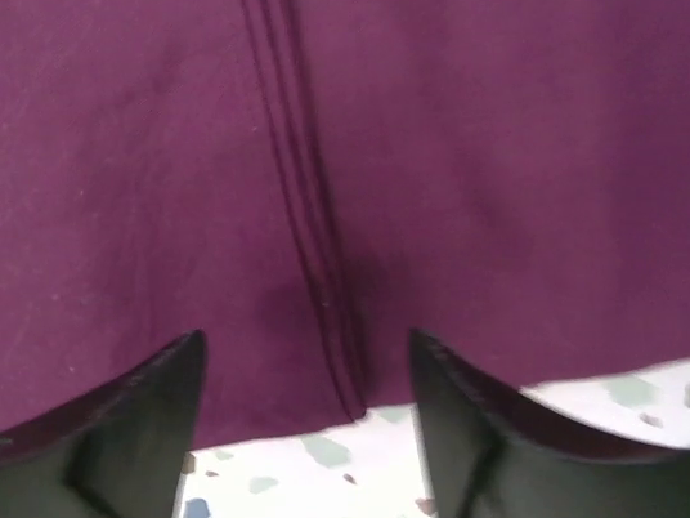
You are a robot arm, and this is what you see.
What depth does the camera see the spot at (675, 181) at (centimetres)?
17.1
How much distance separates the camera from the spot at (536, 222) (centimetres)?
17.8
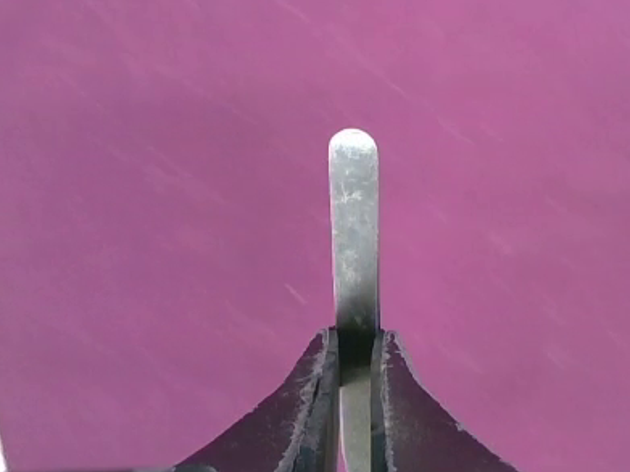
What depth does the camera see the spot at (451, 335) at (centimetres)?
26.4
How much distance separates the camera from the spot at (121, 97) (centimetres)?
27.2
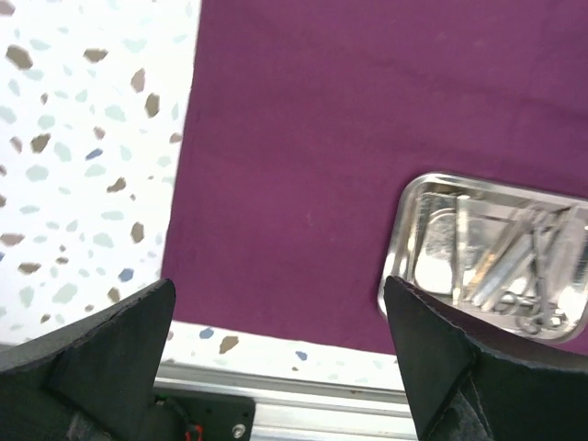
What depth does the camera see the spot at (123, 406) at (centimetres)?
10.2
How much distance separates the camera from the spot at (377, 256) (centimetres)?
36.7
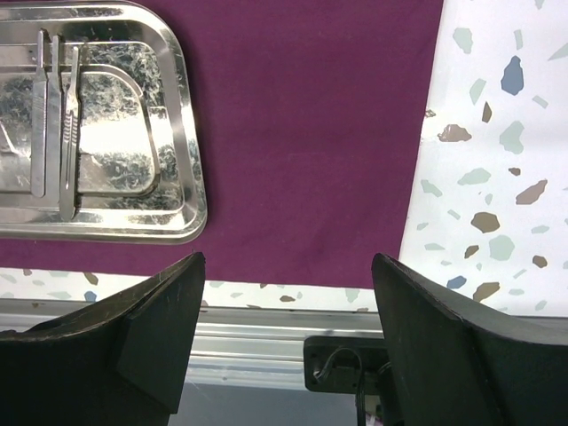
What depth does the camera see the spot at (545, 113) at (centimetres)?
20.4
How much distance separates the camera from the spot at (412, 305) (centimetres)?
10.1
